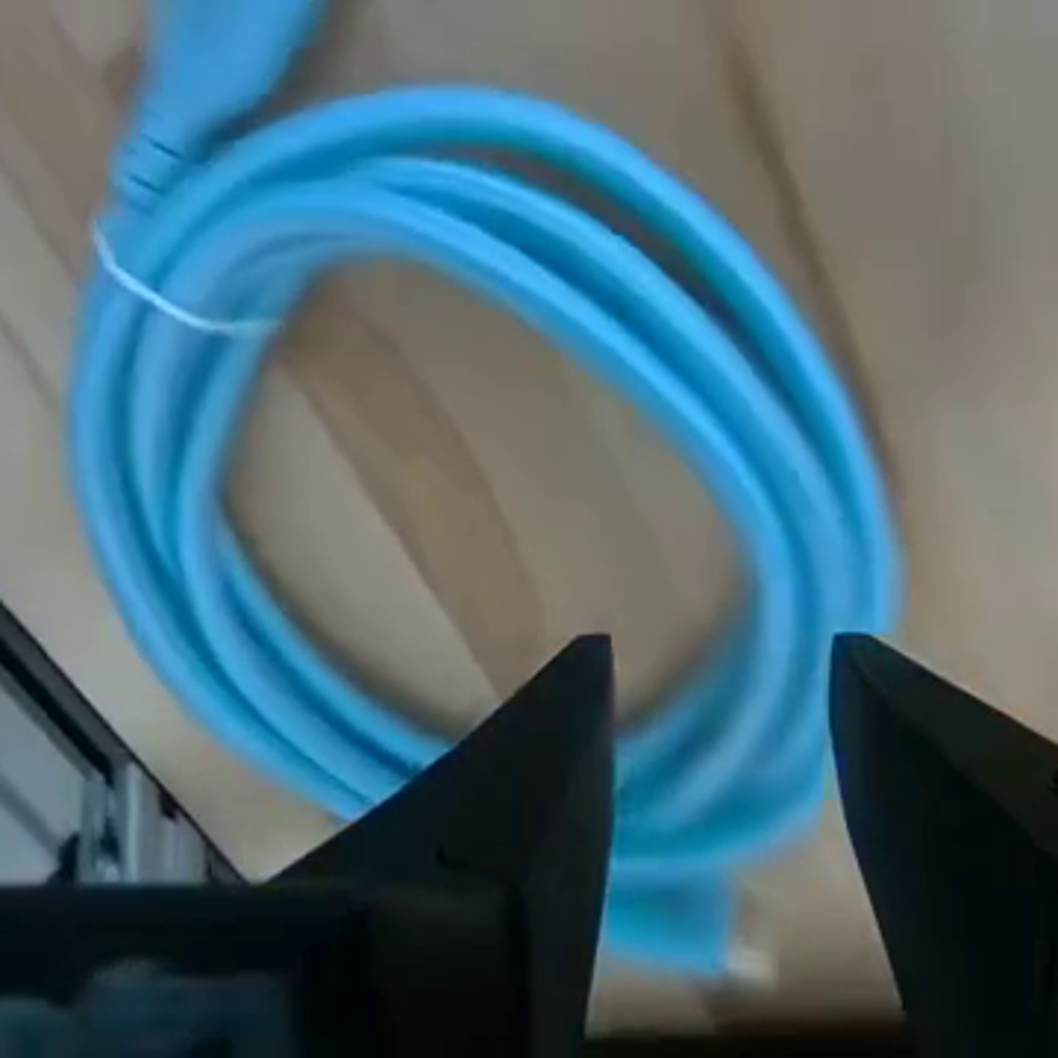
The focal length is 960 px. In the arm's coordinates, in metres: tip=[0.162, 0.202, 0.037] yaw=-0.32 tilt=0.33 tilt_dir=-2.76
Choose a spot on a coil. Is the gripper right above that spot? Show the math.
Coil: at (486, 133)
Where the gripper would land: (781, 559)
Error right in the image ≈ -0.040 m
Error up in the image ≈ 0.053 m
Image right, in the arm's axes = (cos(yaw), sin(yaw)) = (cos(-0.32), sin(-0.32)) = (0.949, -0.315)
Image up, in the arm's axes = (-sin(yaw), cos(yaw)) = (0.315, 0.949)
Move = error right × image right + error up × image up = -0.040 × (0.949, -0.315) + 0.053 × (0.315, 0.949) = (-0.021, 0.063) m
New position = tip + move = (0.162, 0.202) + (-0.021, 0.063) = (0.141, 0.265) m
Length of the move = √((-0.021)² + 0.063²) = 0.066 m
Lined up (within 0.02 m)? 0.066 ≥ 0.02, so no
